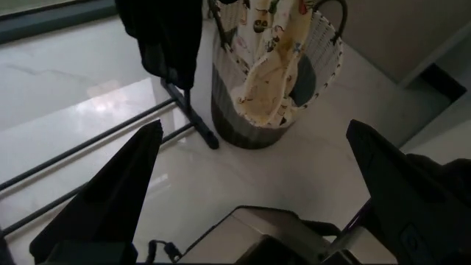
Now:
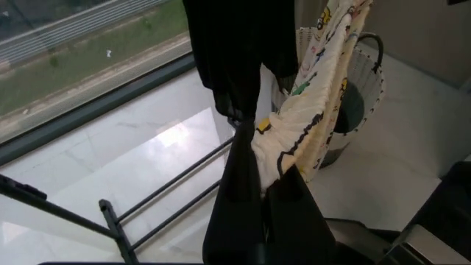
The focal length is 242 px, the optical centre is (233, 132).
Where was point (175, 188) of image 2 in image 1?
[80, 158]
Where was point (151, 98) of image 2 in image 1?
[63, 40]
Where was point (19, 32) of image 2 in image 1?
out of view
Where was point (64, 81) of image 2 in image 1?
out of view
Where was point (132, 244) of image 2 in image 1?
[3, 227]
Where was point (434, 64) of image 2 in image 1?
[381, 56]
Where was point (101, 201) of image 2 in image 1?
out of view
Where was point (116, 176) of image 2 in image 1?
out of view
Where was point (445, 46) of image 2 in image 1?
[394, 39]
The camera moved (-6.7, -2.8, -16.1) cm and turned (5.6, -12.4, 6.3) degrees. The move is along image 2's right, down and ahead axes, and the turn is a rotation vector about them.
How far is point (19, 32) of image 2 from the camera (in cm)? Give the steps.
Match in image 1: out of view, so can't triangulate
Depth by eye ~ 95.3 cm
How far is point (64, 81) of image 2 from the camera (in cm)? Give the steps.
Match in image 1: out of view, so can't triangulate
Depth by eye ~ 115.5 cm
